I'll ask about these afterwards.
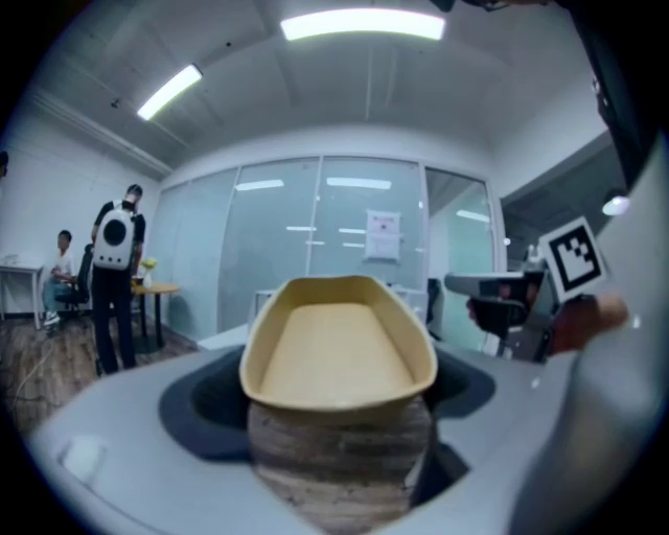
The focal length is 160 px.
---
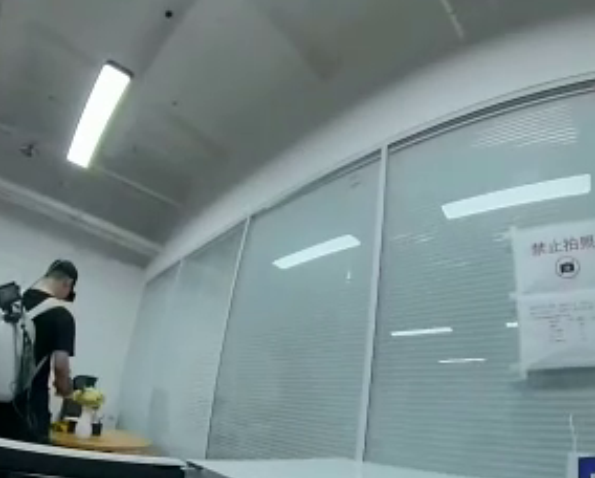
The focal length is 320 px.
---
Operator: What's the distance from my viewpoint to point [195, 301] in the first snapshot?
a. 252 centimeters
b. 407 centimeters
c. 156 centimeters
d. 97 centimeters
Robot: c
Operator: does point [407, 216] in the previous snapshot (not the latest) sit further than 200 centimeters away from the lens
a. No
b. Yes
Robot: a
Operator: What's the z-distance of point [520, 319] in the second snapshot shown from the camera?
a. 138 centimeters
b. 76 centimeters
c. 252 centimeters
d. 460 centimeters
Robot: b
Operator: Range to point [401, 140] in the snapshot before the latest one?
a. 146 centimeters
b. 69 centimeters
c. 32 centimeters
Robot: a
